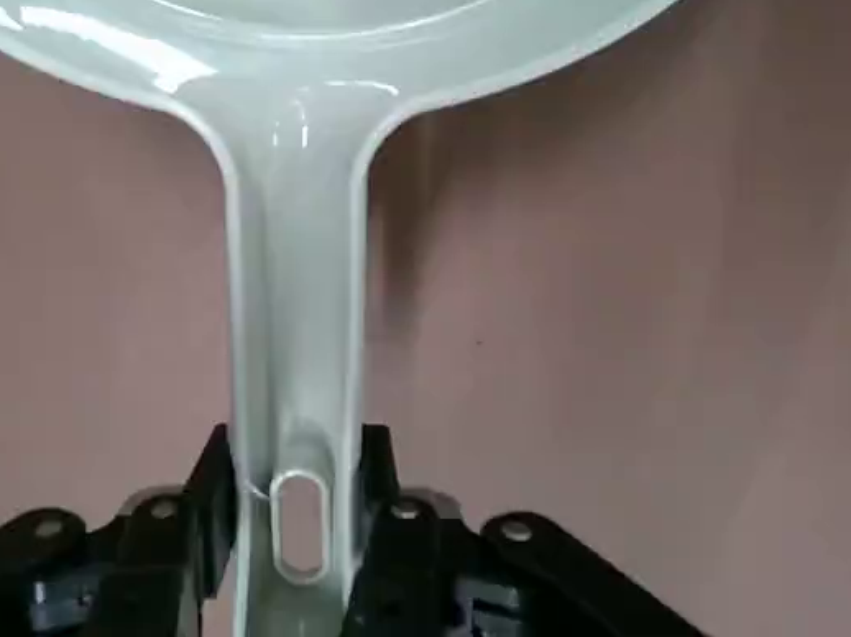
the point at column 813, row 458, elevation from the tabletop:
0 mm
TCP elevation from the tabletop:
74 mm
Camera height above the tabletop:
202 mm
